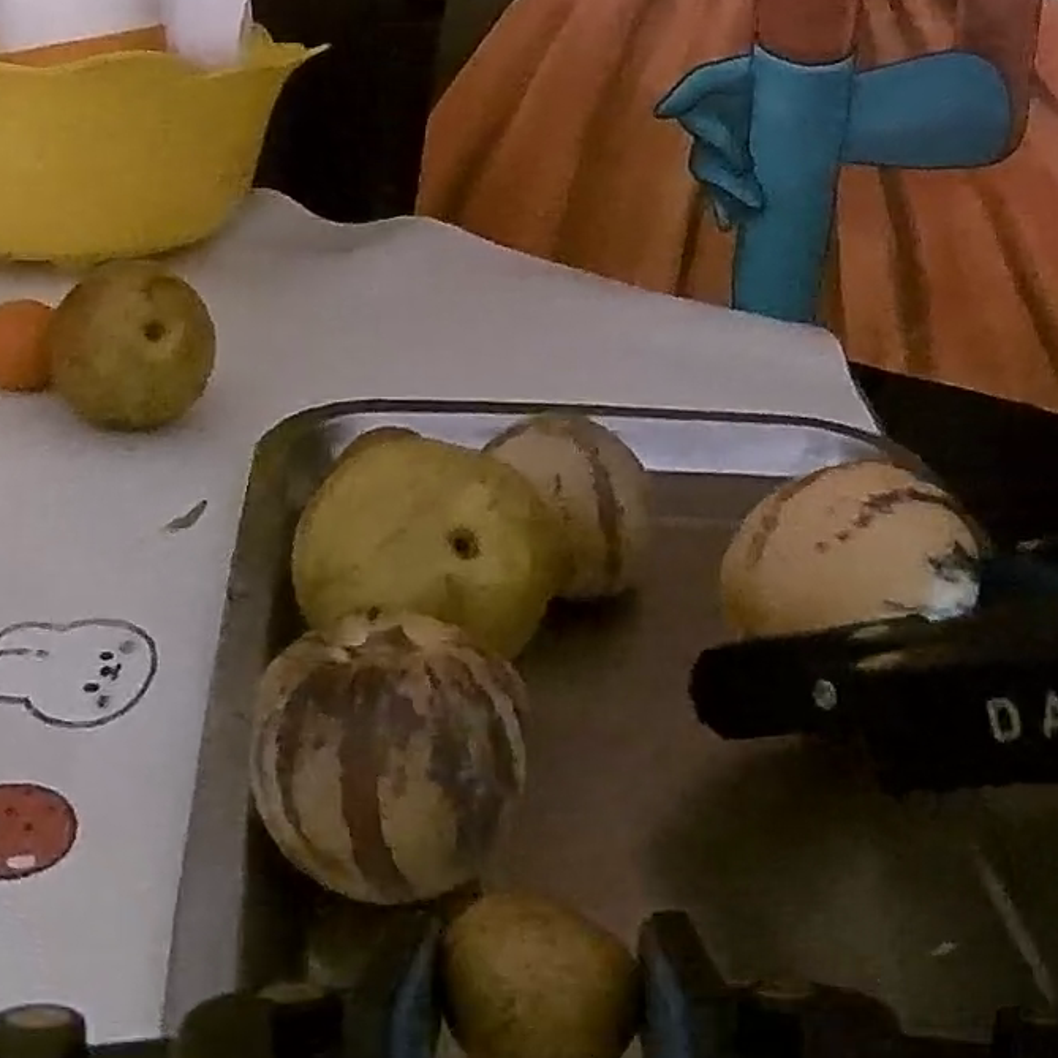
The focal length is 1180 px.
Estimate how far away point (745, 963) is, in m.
0.202
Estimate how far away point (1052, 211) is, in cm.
77.0
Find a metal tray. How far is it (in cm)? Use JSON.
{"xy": [952, 906], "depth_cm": 22.0}
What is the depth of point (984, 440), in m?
0.874
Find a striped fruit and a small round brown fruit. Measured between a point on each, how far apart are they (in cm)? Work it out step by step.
Striped fruit: pixel (389, 736), depth ≈ 17.6 cm
Small round brown fruit: pixel (127, 343), depth ≈ 31.5 cm
Gap in the image plane ≈ 14.0 cm
Depth gap = 31.5 − 17.6 = 13.9 cm
Total distance = √(gap in the image plane² + depth gap²) = √(14.0² + 13.9²) = 19.7 cm
